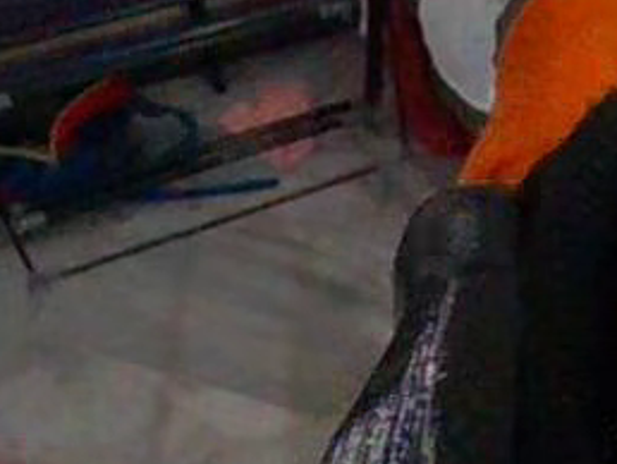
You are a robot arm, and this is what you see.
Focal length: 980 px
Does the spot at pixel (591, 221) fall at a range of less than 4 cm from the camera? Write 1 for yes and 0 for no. 0
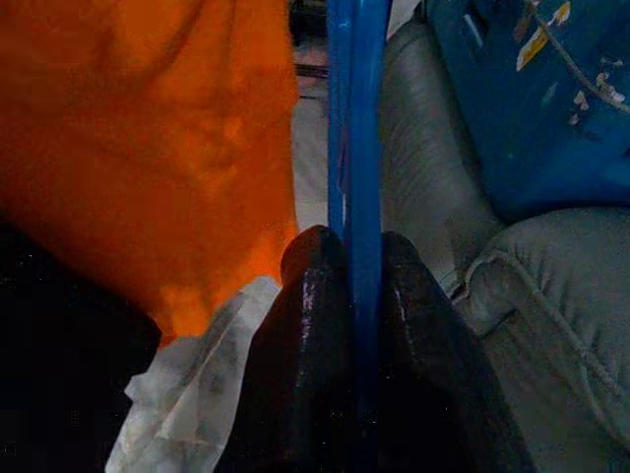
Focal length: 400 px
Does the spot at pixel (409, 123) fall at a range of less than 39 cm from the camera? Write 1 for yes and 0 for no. 0
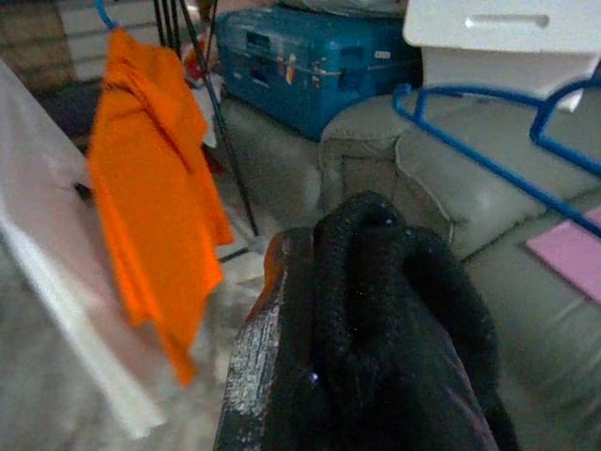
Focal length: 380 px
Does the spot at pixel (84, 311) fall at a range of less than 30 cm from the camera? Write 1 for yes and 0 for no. 0
